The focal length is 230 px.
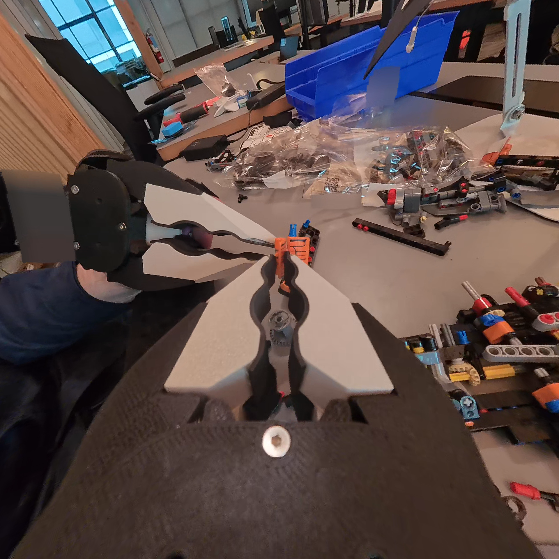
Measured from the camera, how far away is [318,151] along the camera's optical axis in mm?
352

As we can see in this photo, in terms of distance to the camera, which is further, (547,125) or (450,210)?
(547,125)

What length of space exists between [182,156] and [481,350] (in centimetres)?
75.1

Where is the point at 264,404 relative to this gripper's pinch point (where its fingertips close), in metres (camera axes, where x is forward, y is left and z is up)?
(0.028, 0.012, -0.111)

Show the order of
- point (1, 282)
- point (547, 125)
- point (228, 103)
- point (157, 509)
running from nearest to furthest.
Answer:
point (157, 509) < point (1, 282) < point (547, 125) < point (228, 103)

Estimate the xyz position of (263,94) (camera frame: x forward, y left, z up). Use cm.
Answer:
(63.4, 4.2, 50.0)

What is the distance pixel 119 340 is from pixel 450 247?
0.44 metres

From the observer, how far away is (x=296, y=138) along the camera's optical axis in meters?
0.41

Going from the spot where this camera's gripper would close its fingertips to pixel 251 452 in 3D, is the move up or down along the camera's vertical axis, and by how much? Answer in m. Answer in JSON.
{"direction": "down", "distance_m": 0.050}

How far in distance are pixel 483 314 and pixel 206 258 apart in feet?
0.65

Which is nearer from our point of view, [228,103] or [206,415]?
[206,415]

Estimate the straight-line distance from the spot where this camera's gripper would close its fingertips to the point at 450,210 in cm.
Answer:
22.4

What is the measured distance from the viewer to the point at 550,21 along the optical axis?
1.30m

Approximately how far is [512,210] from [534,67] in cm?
44.3

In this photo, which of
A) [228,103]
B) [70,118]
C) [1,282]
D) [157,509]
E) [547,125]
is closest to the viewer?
[157,509]

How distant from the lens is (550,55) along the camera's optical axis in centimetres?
147.4

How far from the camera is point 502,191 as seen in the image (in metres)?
0.23

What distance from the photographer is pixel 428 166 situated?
0.28m

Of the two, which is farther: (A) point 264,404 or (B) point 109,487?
(A) point 264,404

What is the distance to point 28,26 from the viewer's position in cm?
320.6

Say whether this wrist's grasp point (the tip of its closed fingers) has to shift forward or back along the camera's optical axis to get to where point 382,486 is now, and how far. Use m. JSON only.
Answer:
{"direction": "back", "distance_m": 0.109}

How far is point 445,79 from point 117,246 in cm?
71.7

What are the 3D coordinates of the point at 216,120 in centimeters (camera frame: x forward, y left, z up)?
(69.0, 18.6, 46.8)

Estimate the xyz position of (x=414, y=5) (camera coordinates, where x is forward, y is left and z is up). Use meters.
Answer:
(0.319, -0.184, 0.372)

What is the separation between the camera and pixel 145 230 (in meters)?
0.18

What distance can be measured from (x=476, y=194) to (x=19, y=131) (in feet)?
2.55

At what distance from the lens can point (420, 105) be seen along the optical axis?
0.46 metres
